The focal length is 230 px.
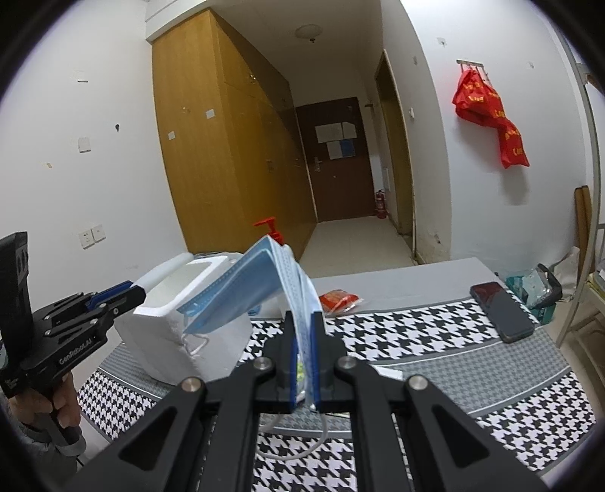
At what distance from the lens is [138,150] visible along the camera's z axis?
1145 millimetres

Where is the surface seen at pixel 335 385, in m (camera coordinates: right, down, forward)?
(0.011, 0.042, 0.067)

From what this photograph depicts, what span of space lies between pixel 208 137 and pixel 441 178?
1493mm

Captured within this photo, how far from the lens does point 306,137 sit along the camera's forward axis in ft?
11.27

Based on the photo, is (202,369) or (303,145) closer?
(202,369)

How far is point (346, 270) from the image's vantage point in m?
2.20

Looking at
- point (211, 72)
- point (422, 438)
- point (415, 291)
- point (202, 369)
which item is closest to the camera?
point (422, 438)

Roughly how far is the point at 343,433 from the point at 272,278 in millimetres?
222

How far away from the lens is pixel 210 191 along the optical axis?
1445 mm

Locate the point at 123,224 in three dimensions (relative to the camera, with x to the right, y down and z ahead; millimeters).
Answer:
(-1074, -198, 1067)

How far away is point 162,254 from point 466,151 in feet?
6.57

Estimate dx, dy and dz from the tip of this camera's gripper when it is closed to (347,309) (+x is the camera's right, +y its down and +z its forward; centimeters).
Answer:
(8.2, 6.1, 29.2)

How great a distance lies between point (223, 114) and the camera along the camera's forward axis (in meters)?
1.21

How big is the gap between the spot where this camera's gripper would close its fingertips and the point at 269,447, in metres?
0.21

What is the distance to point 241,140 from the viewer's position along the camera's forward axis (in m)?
1.45

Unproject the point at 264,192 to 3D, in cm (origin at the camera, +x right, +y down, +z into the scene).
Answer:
(-31.6, -53.2, 182.2)

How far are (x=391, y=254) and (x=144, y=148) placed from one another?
7.927 ft

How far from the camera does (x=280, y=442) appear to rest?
21.1 cm

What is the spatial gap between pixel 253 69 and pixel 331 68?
193.0 centimetres

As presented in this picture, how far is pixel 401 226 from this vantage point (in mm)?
2694

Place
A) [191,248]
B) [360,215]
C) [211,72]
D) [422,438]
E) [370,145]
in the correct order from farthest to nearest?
[360,215]
[370,145]
[191,248]
[211,72]
[422,438]

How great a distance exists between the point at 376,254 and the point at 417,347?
2.15 metres

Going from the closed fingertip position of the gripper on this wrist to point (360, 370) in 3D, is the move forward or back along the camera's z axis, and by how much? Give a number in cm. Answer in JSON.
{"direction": "back", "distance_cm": 6.1}

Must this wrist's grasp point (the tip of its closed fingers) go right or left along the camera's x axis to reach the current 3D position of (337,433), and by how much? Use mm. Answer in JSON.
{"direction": "right", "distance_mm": 40}

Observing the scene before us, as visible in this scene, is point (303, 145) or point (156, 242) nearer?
point (156, 242)

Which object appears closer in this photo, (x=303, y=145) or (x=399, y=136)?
(x=399, y=136)

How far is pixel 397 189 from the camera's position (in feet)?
8.27
